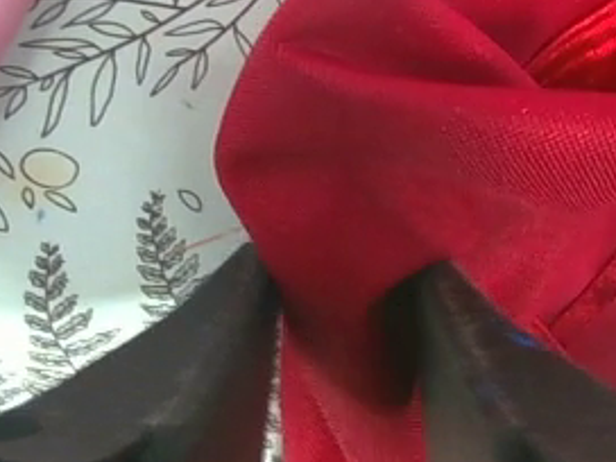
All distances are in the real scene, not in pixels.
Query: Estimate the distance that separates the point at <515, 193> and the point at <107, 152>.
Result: 5.9cm
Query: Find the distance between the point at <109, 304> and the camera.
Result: 14.8cm
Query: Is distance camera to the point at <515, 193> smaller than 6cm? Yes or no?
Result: no
